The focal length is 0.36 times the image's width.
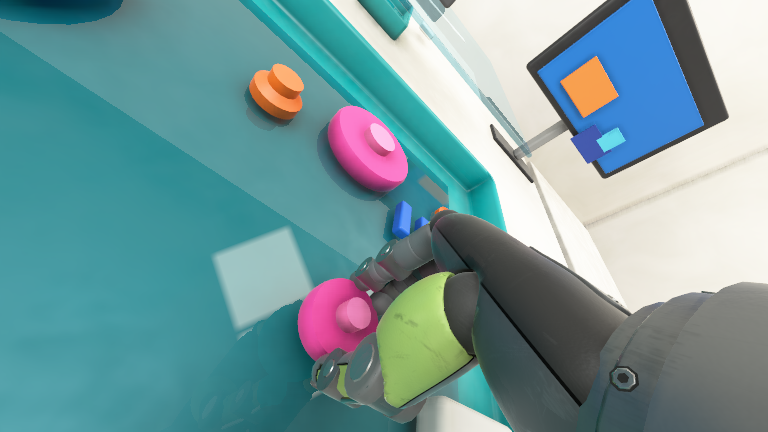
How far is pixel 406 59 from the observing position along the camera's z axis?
68.7 centimetres

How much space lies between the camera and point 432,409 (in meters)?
0.193

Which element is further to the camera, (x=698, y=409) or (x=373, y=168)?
(x=373, y=168)

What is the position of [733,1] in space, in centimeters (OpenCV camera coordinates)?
(148.1, -90.9, 124.8)

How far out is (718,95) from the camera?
0.774m

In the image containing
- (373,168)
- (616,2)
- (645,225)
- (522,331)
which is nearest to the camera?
(522,331)

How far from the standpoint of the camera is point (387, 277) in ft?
0.542

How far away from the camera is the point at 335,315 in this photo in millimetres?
160

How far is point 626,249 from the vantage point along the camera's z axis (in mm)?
1870

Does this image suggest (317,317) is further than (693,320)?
Yes

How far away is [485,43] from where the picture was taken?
1.466 meters

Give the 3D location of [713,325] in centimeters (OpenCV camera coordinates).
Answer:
(4.7, 1.6, 4.2)

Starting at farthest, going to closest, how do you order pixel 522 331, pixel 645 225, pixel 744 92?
1. pixel 645 225
2. pixel 744 92
3. pixel 522 331

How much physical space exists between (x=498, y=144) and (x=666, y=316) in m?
0.997

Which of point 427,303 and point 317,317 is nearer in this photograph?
point 427,303

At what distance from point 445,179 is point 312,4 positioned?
295 millimetres

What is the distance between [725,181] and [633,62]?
164.5 cm

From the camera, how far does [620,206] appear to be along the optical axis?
2020 millimetres

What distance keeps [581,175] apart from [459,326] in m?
2.223

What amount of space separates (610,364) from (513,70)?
1791 millimetres

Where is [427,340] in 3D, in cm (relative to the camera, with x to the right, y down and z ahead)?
(1.3, 3.6, 8.5)

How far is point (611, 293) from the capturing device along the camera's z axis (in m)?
1.052

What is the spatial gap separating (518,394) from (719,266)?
2.228m
